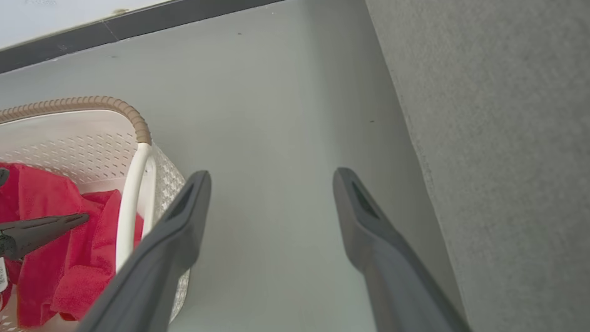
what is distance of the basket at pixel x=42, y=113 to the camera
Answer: 26.3 centimetres
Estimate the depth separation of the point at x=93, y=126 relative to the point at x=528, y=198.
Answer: 15.3 centimetres
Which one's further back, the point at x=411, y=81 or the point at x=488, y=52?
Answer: The point at x=411, y=81
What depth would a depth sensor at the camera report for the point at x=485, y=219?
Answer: 15.6 centimetres
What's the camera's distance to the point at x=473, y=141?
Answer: 15.4 centimetres
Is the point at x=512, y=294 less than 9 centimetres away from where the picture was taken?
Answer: No
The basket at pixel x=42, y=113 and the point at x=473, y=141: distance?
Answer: 33.9 centimetres
